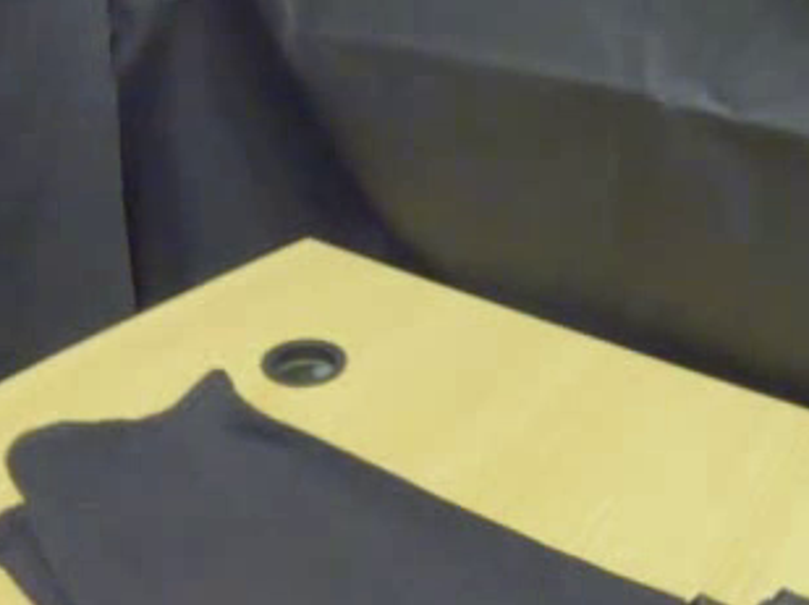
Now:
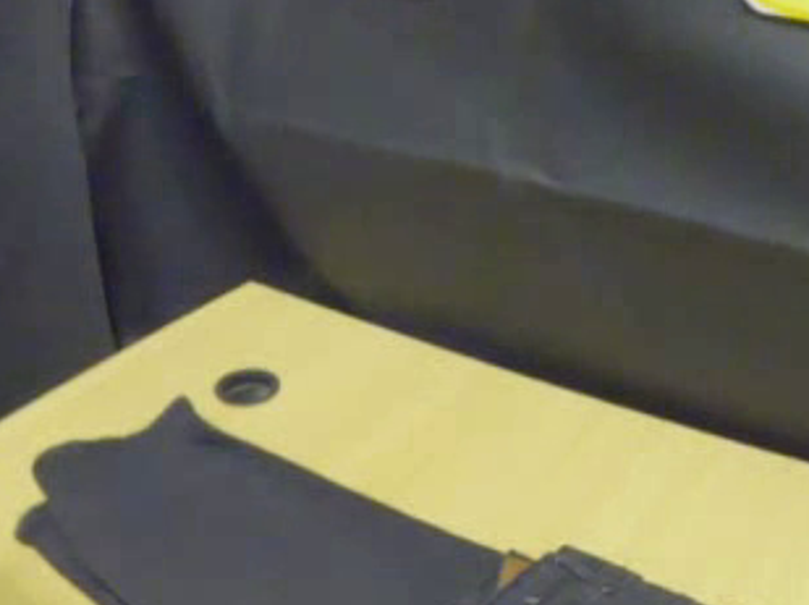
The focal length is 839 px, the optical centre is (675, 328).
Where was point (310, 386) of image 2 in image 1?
[386, 364]
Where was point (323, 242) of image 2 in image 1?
[404, 190]
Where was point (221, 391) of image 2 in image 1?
[269, 367]
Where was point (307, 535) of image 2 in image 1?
[396, 572]
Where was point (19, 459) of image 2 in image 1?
out of view
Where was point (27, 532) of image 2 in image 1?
out of view
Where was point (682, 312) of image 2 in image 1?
out of view
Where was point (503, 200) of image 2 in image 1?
[659, 134]
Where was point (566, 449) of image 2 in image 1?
[732, 456]
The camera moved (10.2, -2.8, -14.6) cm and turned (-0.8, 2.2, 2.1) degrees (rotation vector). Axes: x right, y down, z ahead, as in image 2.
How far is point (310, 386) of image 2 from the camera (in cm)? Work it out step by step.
Match in image 1: (386, 364)
Lens distortion: too large to triangulate
Estimated depth ≈ 67.0 cm
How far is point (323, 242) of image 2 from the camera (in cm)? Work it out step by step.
Match in image 1: (404, 190)
Lens distortion: too large to triangulate
Estimated depth ≈ 73.3 cm
